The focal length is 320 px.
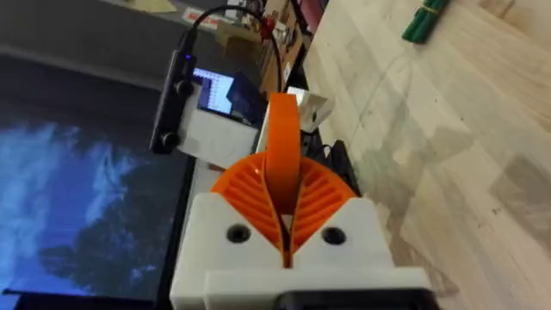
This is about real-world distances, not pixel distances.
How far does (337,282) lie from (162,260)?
8.599ft

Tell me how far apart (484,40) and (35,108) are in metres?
3.055

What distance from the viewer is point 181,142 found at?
377mm

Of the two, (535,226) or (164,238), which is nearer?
(535,226)

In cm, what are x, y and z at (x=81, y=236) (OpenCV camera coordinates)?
(-143.4, 62.3, 227.8)

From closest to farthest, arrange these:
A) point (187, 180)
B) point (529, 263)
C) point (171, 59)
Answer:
point (529, 263)
point (171, 59)
point (187, 180)

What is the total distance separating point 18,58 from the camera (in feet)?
8.452

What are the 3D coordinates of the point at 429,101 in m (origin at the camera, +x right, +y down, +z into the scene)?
(0.183, -0.060, 0.384)

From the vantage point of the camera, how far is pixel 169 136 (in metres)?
0.363

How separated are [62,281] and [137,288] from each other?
483 millimetres

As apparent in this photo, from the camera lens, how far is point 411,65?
1.421 ft

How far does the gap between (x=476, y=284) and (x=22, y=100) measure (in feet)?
10.336

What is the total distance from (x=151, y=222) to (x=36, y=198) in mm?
808

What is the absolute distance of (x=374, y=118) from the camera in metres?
0.499

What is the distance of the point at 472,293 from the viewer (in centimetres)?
28.1

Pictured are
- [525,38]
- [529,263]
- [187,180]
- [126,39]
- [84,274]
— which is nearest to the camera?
[529,263]

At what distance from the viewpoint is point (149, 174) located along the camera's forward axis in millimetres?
2619

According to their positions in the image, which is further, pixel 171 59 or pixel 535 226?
pixel 171 59

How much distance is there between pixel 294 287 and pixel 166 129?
0.318 m

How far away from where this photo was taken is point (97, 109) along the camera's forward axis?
2.660 meters

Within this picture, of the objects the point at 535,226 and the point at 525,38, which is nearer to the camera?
the point at 535,226

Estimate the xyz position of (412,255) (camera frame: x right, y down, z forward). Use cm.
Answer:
(15.3, 12.0, 35.9)

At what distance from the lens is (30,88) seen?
2.530 m
